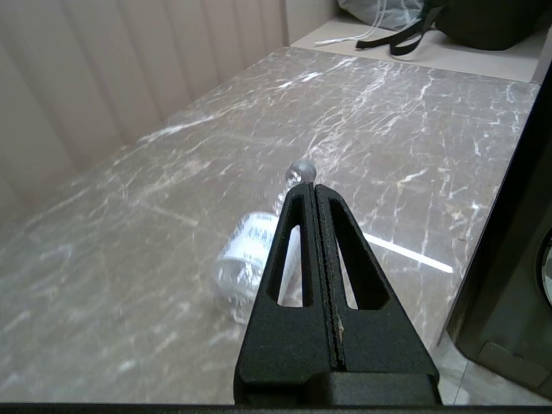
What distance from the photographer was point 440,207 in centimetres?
39.7

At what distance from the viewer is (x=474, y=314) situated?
0.975m

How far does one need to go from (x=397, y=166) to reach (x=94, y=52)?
1.332 ft

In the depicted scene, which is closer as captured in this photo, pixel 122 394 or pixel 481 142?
pixel 122 394

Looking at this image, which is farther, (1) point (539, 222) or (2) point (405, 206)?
(1) point (539, 222)

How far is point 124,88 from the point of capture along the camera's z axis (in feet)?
1.740

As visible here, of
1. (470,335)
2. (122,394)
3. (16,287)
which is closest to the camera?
(122,394)

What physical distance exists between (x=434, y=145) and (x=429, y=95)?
0.460 ft

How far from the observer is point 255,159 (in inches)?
19.64

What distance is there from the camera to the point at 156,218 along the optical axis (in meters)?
0.434

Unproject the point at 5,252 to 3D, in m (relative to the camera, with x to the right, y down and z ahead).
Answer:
(-0.301, 0.050, 0.417)

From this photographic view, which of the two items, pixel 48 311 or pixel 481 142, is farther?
pixel 481 142

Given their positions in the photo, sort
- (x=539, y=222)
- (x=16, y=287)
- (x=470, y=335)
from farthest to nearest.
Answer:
1. (x=470, y=335)
2. (x=539, y=222)
3. (x=16, y=287)

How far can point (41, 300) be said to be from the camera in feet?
1.184

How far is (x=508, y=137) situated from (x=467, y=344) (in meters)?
0.801

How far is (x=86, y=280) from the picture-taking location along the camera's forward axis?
0.373 metres

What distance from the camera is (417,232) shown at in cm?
37.5

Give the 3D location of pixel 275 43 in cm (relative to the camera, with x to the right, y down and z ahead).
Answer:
(-0.2, -33.9, 77.8)

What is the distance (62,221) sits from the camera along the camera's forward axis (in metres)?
0.448

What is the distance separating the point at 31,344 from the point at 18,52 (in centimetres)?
30.7

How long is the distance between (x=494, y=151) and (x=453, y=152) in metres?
0.048

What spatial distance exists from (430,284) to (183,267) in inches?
9.22

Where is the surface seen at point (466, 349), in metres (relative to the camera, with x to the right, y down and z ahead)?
(0.555, 0.415, 1.072)
